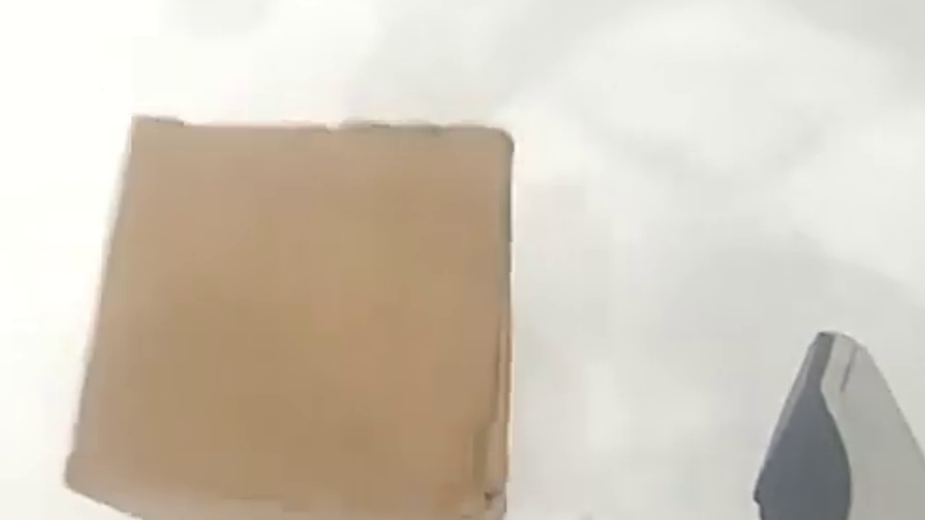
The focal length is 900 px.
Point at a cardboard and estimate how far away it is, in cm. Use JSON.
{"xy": [297, 374], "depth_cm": 17.0}
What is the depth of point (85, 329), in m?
0.268
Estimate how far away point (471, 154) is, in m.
0.182
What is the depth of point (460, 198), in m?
0.179
